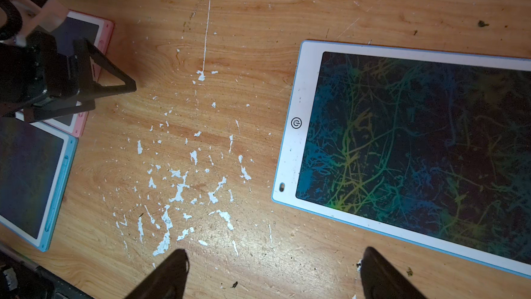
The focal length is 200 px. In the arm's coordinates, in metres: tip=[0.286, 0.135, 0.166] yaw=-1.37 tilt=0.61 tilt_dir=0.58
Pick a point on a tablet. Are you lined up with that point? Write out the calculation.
Tablet: at (423, 146)
Going straight down, the gripper lands at: (308, 204)
Gap right in the picture ≈ 0.121 m
Gap up in the picture ≈ 0.061 m
Picture right, in the arm's axes = (cos(yaw), sin(yaw)) = (cos(-1.37), sin(-1.37)) = (0.199, -0.980)
Picture up, in the arm's axes = (-sin(yaw), cos(yaw)) = (0.980, 0.199)
Move = gap right × picture right + gap up × picture up = 0.121 × (0.199, -0.980) + 0.061 × (0.980, 0.199) = (0.084, -0.106) m
New position = tip + move = (0.286, 0.135) + (0.084, -0.106) = (0.370, 0.029) m
Length of the move = √(0.084² + (-0.106)²) = 0.135 m
Lined up (within 0.02 m)? 0.135 ≥ 0.02, so no
